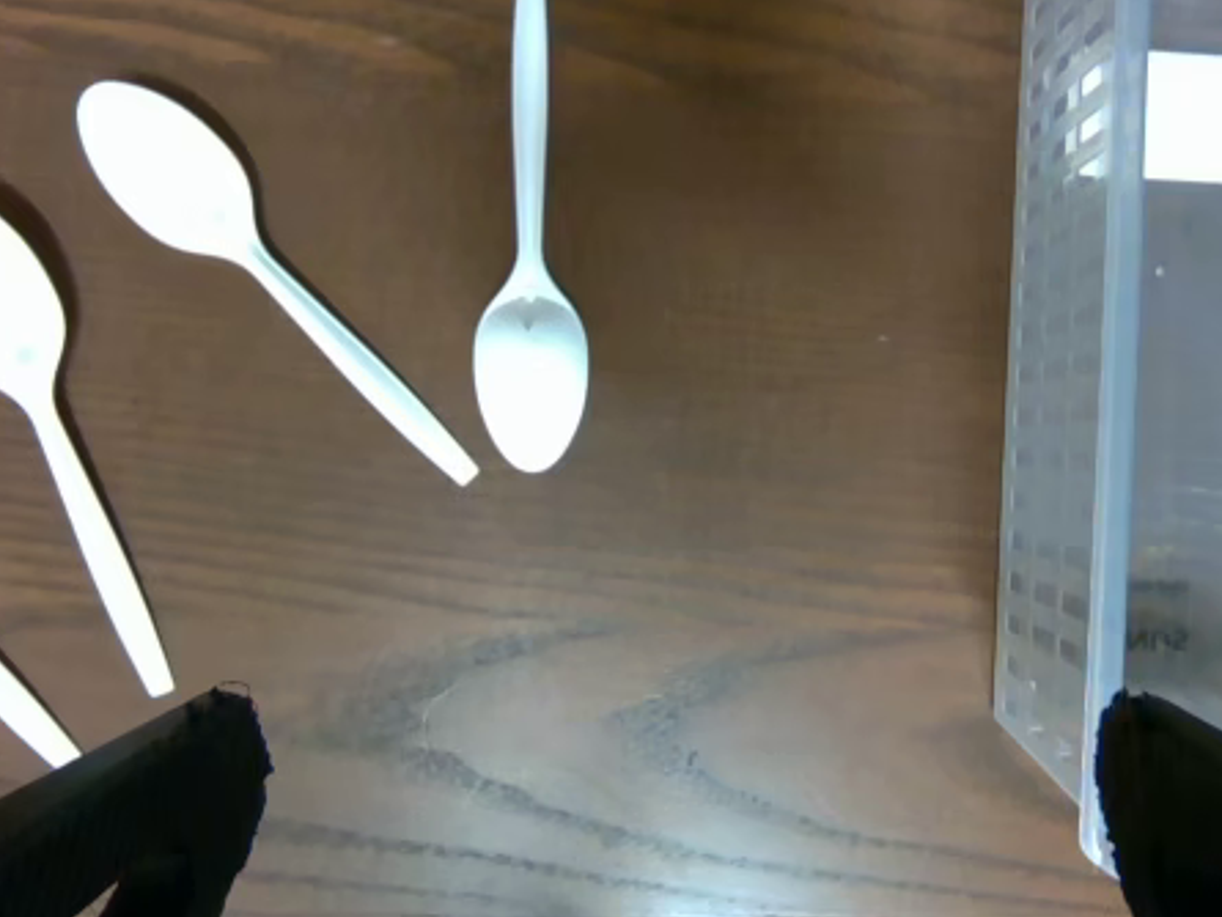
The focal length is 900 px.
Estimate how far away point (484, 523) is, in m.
0.295
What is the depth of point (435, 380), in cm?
29.5
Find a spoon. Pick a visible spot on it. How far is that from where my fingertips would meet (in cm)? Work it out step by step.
Where the fingertips would meet: at (662, 744), depth: about 9.5 cm
Spoon: at (174, 177), depth: about 28.7 cm
Ahead = object depth - fingertip depth = 28.7 - 9.5 = 19.2 cm
Right of the fingertips: about -16.0 cm
Down from the fingertips: about -11.5 cm
Total distance = sqrt(ahead^2 + right^2 + down^2) = sqrt(19.2^2 + (-16.0)^2 + (-11.5)^2) = 27.5 cm
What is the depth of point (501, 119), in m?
0.298
